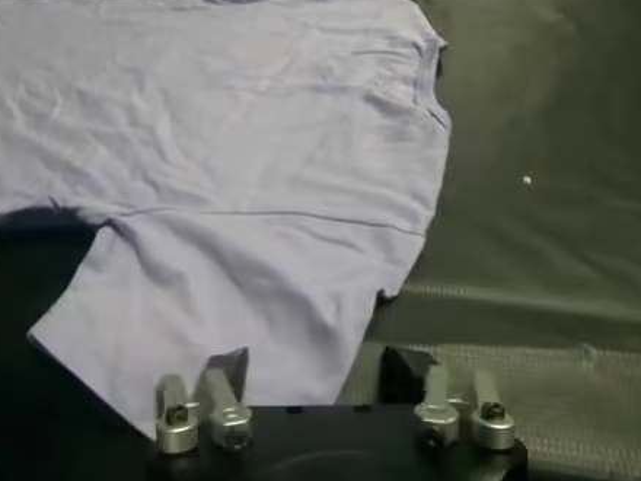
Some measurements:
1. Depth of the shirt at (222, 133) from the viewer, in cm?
37.2 cm.
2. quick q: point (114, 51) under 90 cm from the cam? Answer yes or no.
Yes.
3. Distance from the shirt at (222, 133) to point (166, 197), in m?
0.081 m.
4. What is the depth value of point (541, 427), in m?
0.216 m.
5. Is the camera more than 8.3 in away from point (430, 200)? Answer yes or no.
Yes.
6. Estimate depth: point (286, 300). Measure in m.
0.255 m.
